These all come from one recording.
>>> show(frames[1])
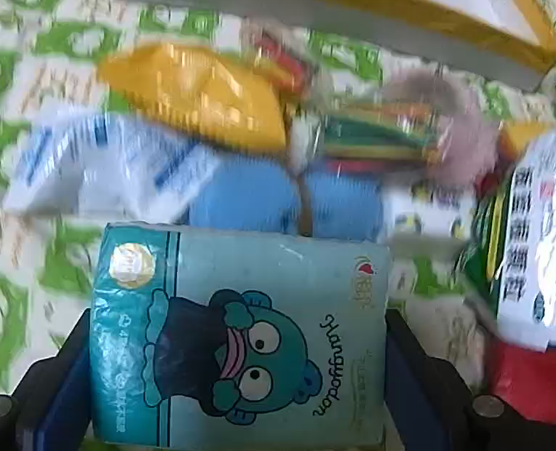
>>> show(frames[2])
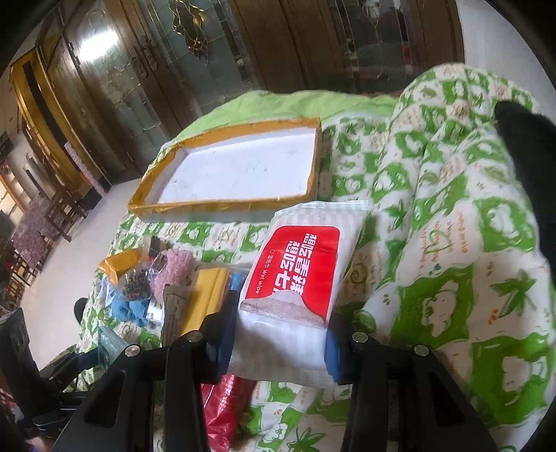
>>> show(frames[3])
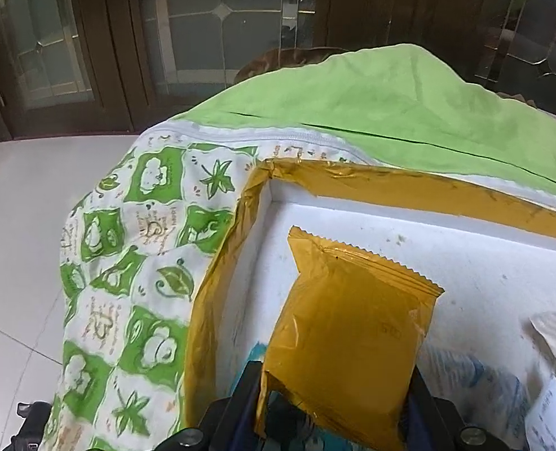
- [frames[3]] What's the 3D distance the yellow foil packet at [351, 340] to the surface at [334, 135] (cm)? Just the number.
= 16.5
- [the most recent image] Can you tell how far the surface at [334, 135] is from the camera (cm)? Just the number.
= 22.9
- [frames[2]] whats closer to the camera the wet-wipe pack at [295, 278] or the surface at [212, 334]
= surface at [212, 334]
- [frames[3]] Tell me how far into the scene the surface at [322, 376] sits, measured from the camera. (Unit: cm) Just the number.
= 8.7
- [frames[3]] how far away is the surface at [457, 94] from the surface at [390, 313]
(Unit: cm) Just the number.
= 23.8
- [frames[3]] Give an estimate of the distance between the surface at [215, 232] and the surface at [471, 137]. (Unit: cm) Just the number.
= 19.8
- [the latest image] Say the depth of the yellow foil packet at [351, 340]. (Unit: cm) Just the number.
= 9.6
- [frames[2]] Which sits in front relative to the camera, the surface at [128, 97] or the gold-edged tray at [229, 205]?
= gold-edged tray at [229, 205]
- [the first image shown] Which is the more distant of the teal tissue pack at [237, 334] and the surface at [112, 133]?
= surface at [112, 133]
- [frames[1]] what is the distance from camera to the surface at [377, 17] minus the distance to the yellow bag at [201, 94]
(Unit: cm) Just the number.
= 8.9
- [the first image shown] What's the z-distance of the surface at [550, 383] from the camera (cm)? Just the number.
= 14.8
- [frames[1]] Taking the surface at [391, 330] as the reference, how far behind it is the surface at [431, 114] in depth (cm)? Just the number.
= 3.9
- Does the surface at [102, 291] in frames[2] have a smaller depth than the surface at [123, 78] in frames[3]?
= yes
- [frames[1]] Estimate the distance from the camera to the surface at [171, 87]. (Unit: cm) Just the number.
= 13.9
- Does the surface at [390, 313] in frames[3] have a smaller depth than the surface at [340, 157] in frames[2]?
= yes
